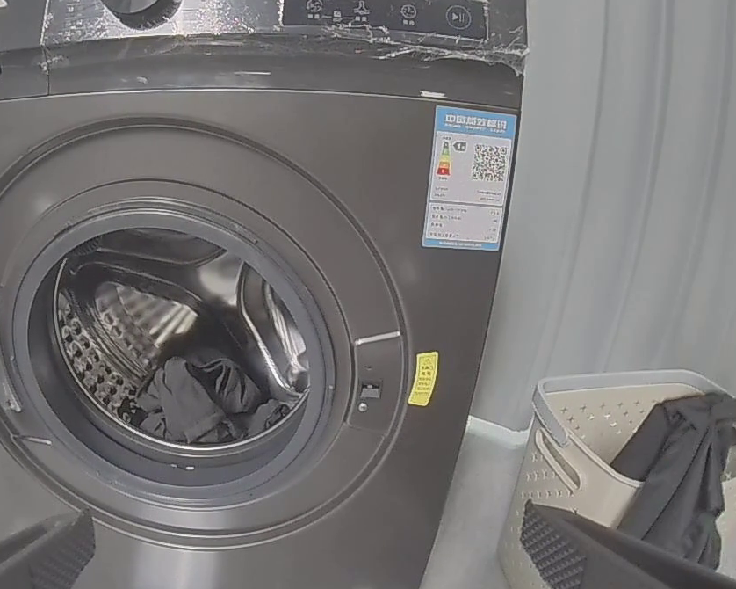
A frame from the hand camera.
1. I'm checking: the point at (267, 509) further than 300 mm from the camera?
A) No
B) Yes
B
2. What's the depth of the point at (61, 193) in this frame?
A) 332 mm
B) 191 mm
A
3. What is the depth value of the point at (494, 512)?
A) 7031 mm
B) 1767 mm
C) 885 mm
D) 3524 mm
C
4. Now determine: the point at (248, 330) or the point at (197, 391), which is farther from the camera?
A) the point at (248, 330)
B) the point at (197, 391)
A
5. Figure out the depth difference between the point at (491, 506) and the closer point at (242, 113)
A) 2471 mm
B) 582 mm
C) 5092 mm
D) 1199 mm
B
6. I need the actual distance from the point at (248, 330) to the point at (197, 391), not the on-screen one.
A) 162 mm
B) 96 mm
A
